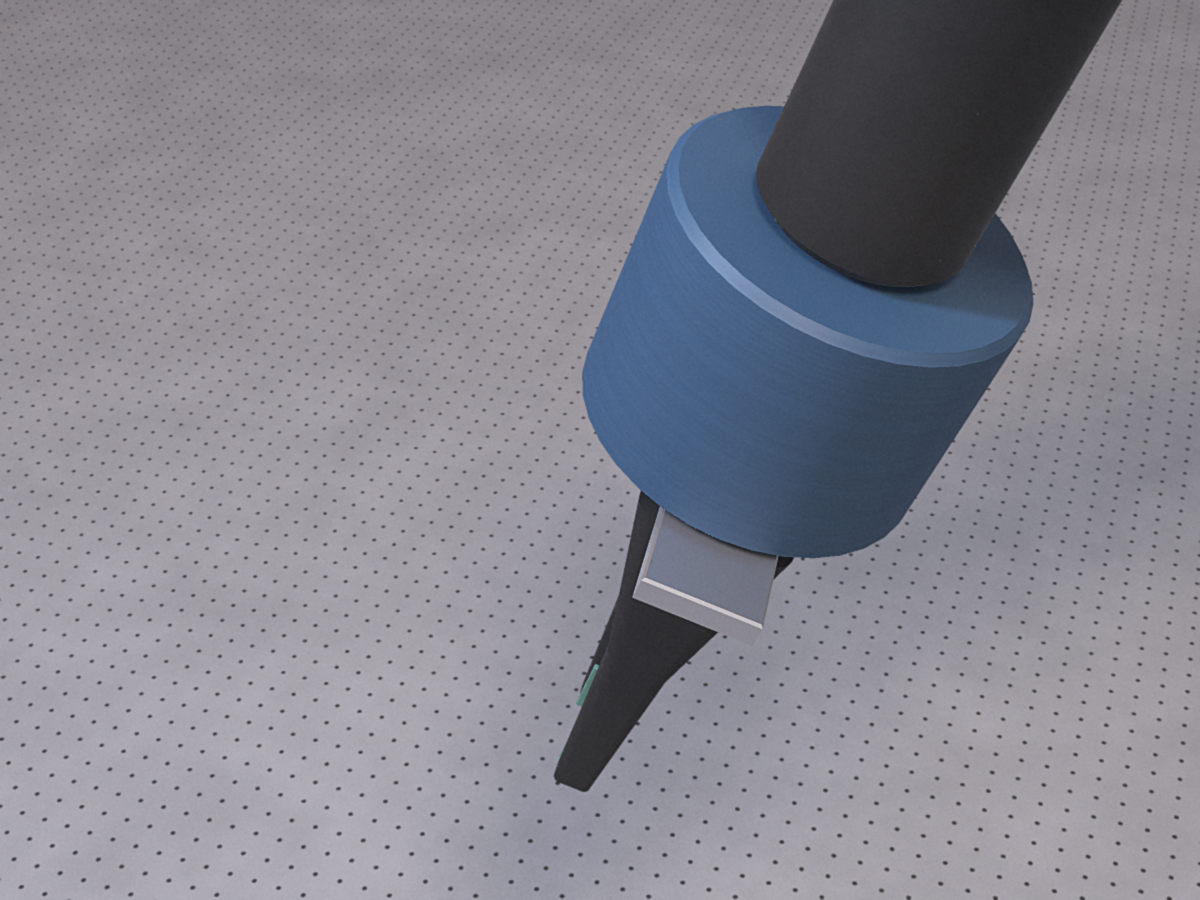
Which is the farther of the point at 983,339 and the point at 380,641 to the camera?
the point at 380,641

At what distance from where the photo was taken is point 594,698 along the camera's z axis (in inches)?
14.59

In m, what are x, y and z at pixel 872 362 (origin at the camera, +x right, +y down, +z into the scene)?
(0.045, -0.015, 0.279)

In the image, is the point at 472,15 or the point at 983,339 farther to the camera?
the point at 472,15

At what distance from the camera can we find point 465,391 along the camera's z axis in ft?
3.79

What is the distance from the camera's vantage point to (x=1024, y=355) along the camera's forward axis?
118.7cm

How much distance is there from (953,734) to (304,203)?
0.72 m

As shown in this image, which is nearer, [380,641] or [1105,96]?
[380,641]

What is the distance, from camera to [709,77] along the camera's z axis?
1.55 metres

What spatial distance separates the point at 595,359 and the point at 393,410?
827mm

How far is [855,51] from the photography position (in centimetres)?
26.6

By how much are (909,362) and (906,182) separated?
1.18 inches

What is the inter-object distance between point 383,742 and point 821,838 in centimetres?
23.7

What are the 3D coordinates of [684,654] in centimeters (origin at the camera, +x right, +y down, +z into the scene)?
(1.8, 4.3, 34.9)

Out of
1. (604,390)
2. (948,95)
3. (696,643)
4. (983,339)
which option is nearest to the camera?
(948,95)

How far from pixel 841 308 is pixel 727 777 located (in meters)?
0.63

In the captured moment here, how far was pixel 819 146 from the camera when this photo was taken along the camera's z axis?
0.909 feet

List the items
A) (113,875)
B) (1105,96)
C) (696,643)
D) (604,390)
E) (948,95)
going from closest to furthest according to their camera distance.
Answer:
(948,95), (604,390), (696,643), (113,875), (1105,96)

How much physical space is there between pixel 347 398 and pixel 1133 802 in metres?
0.57

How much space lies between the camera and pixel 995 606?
981mm

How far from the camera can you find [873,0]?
0.857 ft

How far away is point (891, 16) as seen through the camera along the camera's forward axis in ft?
0.85

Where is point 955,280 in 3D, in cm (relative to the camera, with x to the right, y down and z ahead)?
(6.3, -3.0, 29.9)
